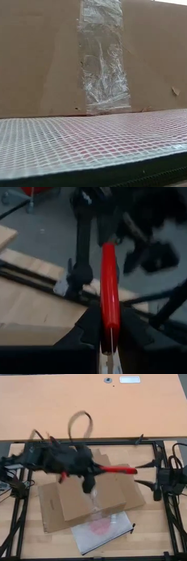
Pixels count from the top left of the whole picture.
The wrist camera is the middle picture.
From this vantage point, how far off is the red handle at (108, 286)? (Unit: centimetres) Roughly 10.4 centimetres.
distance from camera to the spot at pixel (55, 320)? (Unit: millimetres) 617 millimetres or so.
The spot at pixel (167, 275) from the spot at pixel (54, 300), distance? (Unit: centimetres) Somewhere around 200.0 centimetres.
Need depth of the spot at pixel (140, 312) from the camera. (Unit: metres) Maybe 0.719 metres.
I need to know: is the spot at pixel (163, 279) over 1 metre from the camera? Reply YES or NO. YES.
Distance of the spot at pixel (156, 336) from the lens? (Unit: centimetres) Its depth is about 6.5 centimetres.
